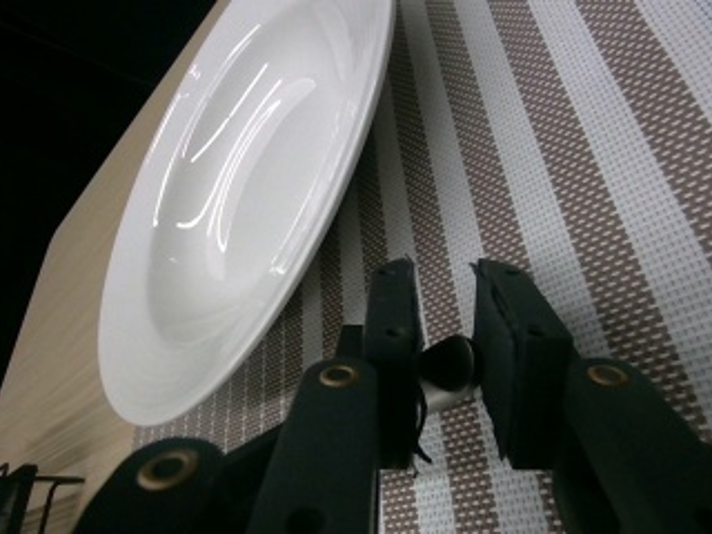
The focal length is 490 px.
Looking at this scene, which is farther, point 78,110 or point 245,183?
point 78,110

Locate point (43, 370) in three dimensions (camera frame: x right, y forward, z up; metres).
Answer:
(-0.308, 0.508, -0.103)

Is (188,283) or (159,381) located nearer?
(159,381)

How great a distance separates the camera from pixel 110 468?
284mm

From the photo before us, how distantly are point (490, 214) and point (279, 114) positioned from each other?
0.15 m

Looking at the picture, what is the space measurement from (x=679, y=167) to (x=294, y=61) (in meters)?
0.19

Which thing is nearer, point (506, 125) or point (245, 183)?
point (506, 125)

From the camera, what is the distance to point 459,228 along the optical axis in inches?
5.32

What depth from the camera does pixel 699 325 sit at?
0.267 feet

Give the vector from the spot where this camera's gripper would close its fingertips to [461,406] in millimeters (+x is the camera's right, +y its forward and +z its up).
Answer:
(6, 5, -27)

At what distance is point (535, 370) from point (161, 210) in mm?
243

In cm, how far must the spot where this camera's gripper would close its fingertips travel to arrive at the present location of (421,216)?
4.4

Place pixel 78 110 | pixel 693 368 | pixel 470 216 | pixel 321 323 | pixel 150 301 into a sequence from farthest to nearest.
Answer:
pixel 78 110 > pixel 150 301 > pixel 321 323 > pixel 470 216 > pixel 693 368

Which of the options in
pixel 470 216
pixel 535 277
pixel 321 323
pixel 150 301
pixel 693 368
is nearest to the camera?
pixel 693 368

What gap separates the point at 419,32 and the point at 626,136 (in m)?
0.10

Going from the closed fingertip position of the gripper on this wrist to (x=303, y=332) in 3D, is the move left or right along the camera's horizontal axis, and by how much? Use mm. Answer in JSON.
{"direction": "left", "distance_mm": 38}

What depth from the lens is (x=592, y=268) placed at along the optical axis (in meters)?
0.10

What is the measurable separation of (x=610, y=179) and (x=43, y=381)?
54.3 cm

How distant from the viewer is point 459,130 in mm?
147

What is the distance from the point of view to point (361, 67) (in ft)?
0.46

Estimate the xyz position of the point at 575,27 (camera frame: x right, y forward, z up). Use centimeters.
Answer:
(5.9, 12.4, 6.4)

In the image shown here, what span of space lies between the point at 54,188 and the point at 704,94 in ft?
5.07

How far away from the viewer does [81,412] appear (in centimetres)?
36.1

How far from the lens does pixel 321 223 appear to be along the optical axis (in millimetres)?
123

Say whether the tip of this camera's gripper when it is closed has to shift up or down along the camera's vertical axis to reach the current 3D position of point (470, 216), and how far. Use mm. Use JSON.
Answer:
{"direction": "up", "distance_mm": 20}

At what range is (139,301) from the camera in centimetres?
23.8

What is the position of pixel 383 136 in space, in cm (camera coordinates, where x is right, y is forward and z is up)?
(1.1, 17.8, 4.8)
